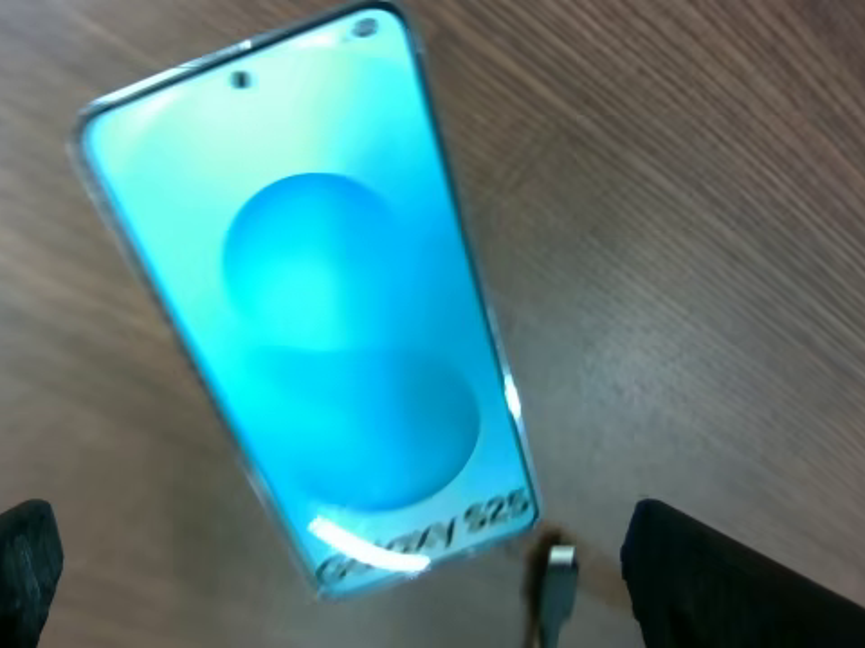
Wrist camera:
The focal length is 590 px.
fingertips to the phone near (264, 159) (metres) ... 0.072
